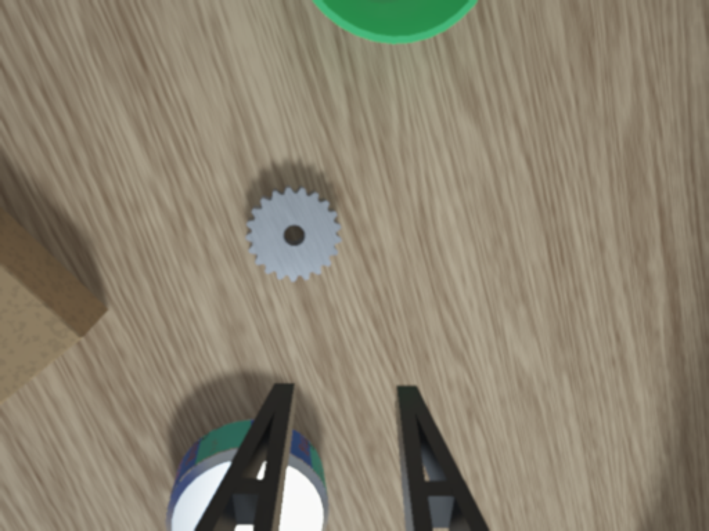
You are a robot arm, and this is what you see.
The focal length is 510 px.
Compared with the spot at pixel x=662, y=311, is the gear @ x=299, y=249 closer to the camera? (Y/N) Y
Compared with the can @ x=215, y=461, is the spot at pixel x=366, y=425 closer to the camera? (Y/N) N
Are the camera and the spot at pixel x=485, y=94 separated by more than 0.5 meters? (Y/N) N
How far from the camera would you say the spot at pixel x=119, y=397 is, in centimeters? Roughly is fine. It's roughly 27 centimeters from the lens.
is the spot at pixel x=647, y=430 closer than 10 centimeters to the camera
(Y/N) N
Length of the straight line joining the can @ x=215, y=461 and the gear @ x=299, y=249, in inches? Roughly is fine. Approximately 5 inches.
